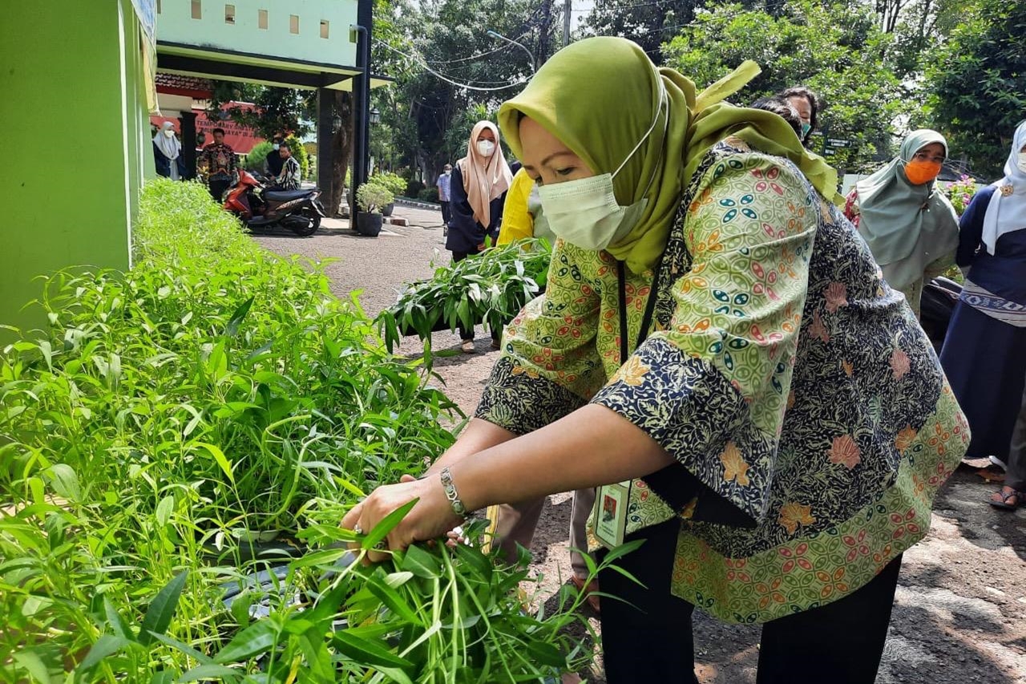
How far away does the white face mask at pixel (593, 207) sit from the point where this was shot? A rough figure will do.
Approximately 1.8 meters
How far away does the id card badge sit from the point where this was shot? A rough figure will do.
Approximately 1.8 meters
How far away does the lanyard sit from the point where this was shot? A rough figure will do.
Approximately 1.8 meters
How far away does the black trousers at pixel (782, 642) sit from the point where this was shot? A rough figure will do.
Approximately 2.0 meters
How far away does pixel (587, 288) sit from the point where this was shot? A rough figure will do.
Approximately 2.0 meters
